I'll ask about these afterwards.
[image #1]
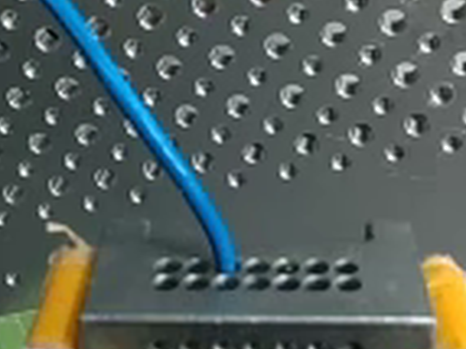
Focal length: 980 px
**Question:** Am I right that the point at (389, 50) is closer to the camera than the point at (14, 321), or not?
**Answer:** yes

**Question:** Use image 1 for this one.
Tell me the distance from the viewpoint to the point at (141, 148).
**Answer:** 37.3 cm

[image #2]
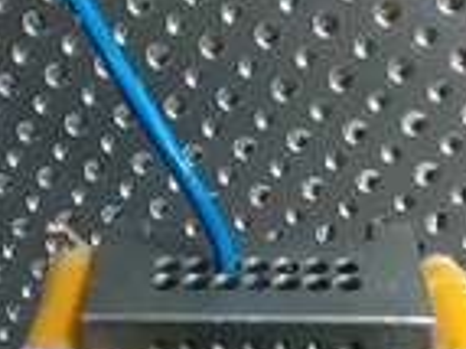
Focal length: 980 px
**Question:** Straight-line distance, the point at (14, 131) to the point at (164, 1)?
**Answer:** 8.3 cm

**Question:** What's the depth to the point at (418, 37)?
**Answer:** 31.3 cm

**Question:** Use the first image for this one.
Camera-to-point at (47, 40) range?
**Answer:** 35.3 cm

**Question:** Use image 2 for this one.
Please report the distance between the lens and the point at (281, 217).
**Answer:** 35.9 cm

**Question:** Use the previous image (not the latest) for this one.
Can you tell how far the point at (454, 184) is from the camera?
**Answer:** 35.5 cm

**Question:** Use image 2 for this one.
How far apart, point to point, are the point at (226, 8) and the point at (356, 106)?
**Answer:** 5.5 cm

